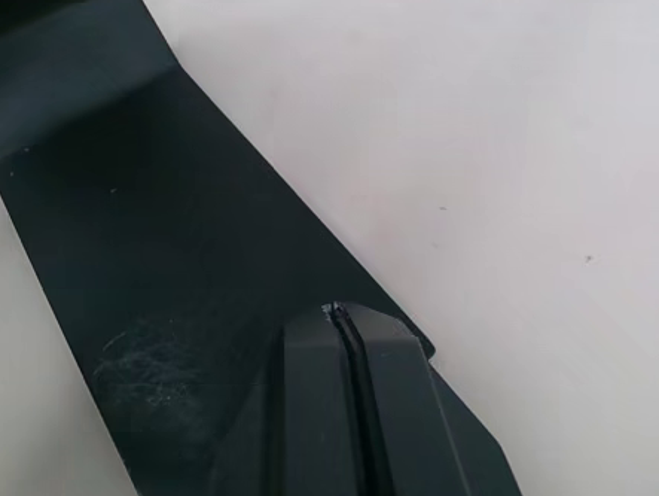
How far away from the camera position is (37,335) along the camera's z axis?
111 mm

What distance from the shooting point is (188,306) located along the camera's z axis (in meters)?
0.107

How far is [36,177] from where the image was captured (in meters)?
0.125

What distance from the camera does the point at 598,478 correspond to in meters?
0.101

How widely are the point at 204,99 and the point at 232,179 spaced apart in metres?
0.030

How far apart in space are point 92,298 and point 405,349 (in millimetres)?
64

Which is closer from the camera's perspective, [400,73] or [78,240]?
[78,240]

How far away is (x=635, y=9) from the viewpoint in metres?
0.164

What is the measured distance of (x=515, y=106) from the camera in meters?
0.146

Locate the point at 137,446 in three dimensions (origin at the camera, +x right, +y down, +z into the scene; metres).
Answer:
(-0.033, 0.034, 0.096)

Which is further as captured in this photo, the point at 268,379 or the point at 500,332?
the point at 500,332

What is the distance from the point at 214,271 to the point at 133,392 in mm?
27

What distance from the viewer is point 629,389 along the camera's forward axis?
11.0 cm

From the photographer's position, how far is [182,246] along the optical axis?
114mm

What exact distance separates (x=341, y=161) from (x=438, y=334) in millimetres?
46

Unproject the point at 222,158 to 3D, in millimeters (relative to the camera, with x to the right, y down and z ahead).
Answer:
(-24, -20, 129)

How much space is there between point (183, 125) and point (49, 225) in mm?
37

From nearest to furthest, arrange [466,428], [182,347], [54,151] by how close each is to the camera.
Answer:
[466,428], [182,347], [54,151]

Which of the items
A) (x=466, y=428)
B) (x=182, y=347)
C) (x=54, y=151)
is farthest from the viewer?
(x=54, y=151)

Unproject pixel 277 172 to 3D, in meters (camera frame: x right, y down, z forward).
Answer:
(-0.012, -0.017, 0.132)

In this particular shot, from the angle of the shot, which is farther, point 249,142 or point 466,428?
point 249,142

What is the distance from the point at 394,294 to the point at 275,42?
0.261ft

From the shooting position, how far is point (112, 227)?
0.117m
